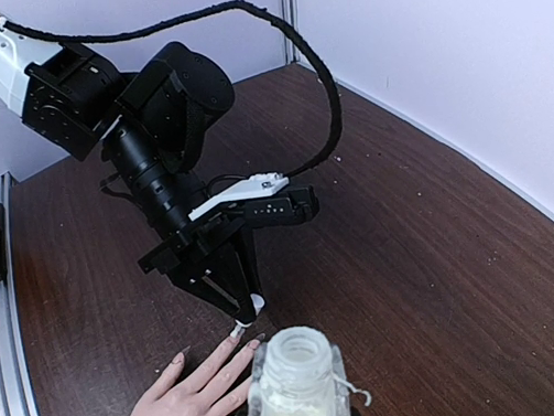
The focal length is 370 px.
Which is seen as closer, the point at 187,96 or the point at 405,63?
the point at 187,96

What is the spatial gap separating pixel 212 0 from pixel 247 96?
0.770 ft

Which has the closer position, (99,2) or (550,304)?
(550,304)

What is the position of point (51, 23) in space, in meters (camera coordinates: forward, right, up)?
(0.561, -0.427, 0.351)

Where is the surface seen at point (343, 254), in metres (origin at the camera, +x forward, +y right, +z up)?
(0.444, 0.080, -0.056)

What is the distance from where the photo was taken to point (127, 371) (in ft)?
1.157

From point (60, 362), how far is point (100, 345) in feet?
0.192

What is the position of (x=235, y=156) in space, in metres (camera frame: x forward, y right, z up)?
(0.604, -0.068, 0.084)

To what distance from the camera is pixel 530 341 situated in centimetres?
33.0

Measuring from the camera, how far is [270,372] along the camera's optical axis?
0.224 ft

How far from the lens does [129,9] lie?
2.086ft

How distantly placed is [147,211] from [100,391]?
0.212 meters

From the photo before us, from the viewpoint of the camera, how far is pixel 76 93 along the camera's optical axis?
0.247 metres

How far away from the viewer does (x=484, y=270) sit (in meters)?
0.404

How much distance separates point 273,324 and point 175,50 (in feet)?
0.929

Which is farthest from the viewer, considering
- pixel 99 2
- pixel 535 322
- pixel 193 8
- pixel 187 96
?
pixel 193 8

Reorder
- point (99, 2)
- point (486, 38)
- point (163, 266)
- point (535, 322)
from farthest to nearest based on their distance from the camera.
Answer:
point (99, 2)
point (486, 38)
point (535, 322)
point (163, 266)

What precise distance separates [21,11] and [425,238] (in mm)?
777

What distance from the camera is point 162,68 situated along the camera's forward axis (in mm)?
248

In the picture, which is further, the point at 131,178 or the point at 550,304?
the point at 550,304

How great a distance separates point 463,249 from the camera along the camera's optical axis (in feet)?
1.412

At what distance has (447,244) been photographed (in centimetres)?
43.9

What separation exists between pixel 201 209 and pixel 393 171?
1.160 feet
